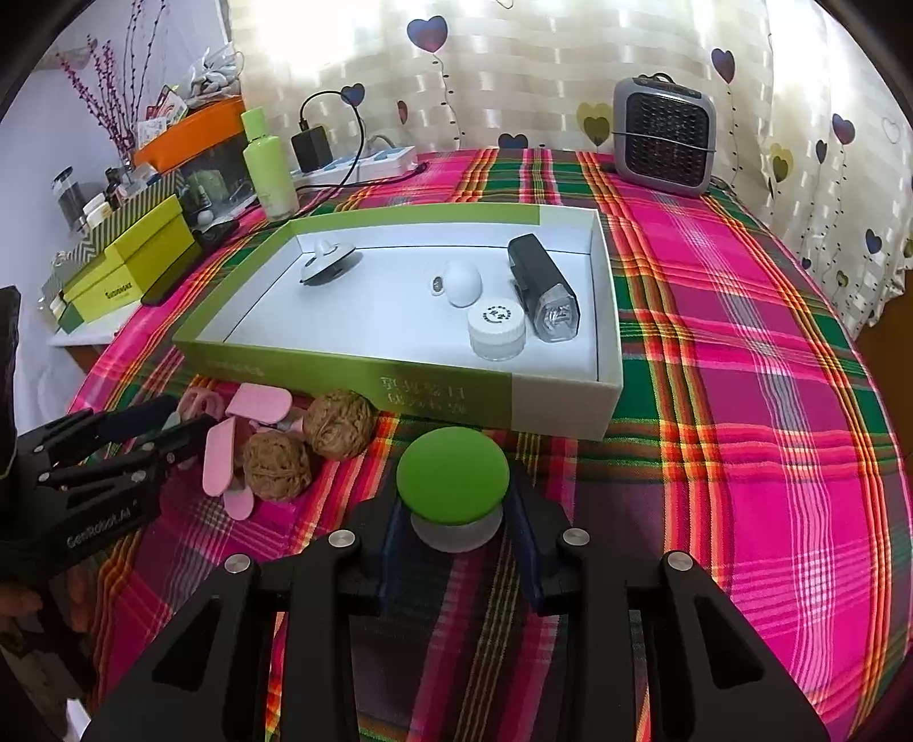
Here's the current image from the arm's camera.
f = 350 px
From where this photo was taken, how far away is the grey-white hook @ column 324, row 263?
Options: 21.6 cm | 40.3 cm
21.6 cm
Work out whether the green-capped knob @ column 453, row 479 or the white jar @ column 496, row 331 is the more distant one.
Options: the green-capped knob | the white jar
the white jar
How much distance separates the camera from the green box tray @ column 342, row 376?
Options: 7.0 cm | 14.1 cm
14.1 cm
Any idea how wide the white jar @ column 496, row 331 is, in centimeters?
2.6 cm.
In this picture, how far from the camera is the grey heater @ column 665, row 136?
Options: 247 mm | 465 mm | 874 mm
247 mm
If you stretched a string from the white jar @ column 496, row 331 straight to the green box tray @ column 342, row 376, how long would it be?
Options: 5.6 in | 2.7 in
2.7 in
